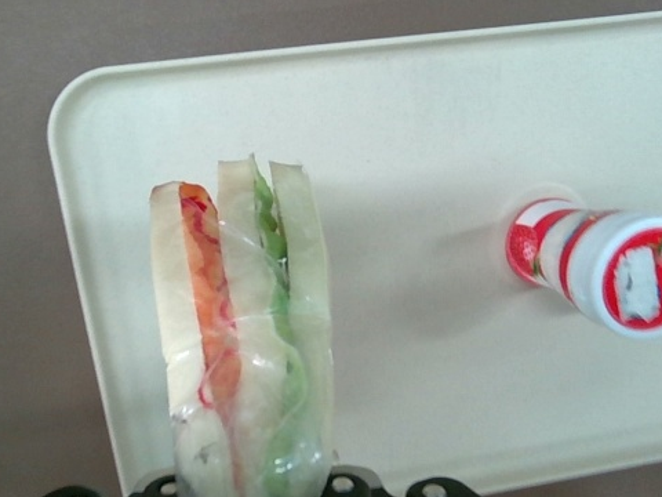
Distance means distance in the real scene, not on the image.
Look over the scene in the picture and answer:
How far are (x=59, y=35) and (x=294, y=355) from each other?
211 mm

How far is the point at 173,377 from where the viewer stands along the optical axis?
0.434 ft

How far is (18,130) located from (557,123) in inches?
11.10

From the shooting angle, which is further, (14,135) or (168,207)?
(14,135)

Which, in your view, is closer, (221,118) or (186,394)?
(186,394)

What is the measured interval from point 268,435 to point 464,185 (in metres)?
0.21

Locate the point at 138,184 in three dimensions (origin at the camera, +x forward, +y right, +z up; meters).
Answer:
(0.266, -0.098, 0.033)

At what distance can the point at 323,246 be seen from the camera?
16.2 cm

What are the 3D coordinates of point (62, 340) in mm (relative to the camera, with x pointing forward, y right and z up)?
(278, -144, -49)

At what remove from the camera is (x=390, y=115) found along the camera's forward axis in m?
0.28

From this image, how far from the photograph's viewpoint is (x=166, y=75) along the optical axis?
258 mm

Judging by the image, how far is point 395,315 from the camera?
30.4cm

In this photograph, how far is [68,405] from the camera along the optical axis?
28.5cm

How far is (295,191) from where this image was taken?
6.84 inches

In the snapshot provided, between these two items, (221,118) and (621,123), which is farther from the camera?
(621,123)

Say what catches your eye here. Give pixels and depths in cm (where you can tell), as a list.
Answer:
- small red-and-white cup (611, 268): 23.3 cm
- cream-beige tray (430, 153): 28.9 cm
- clear-wrapped sandwich (246, 347)

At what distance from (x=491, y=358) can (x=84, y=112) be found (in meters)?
0.26

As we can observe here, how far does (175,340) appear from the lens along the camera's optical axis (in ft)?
0.45
